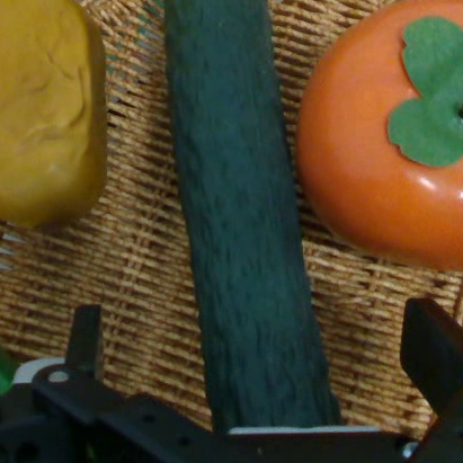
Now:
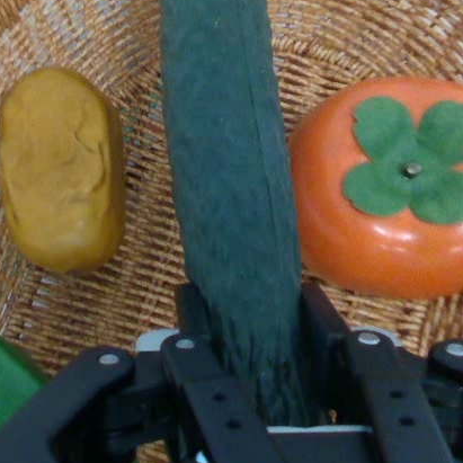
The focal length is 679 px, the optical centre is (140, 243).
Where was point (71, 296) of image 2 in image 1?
[39, 257]
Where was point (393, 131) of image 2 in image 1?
[450, 60]
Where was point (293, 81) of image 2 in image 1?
[309, 6]
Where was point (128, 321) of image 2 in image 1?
[108, 288]
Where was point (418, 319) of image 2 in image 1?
[452, 293]
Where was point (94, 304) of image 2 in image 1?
[66, 267]
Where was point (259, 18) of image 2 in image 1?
out of view
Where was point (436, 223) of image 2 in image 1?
out of view
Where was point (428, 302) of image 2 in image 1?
out of view
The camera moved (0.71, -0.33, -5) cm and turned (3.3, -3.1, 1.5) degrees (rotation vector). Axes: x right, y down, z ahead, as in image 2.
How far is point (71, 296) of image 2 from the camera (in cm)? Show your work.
Same point in image 1: (39, 257)
Lens distortion: small
Without the rotation = (39, 257) rotated by (-3.3, 3.1, -1.5) degrees = (77, 298)
Parallax in x = 77 − 71 = 6 px, too small to triangulate
Depth by eye ≈ 31.0 cm
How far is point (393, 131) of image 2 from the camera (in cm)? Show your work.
Same point in image 1: (450, 60)
Lens distortion: small
Without the rotation = (450, 60) rotated by (-3.3, 3.1, -1.5) degrees = (486, 89)
Parallax in x = 486 − 393 = 93 px
Pixels from centre = 486 − 140 = 346 px
Depth = (focal length × move right − pixels from centre × move ahead) ÷ parallax = (679 × 0.71 − 346 × (-5)) ÷ 93 = (482.09 − (-1730)) ÷ 93 = 2212.09 ÷ 93 = 23.8 cm
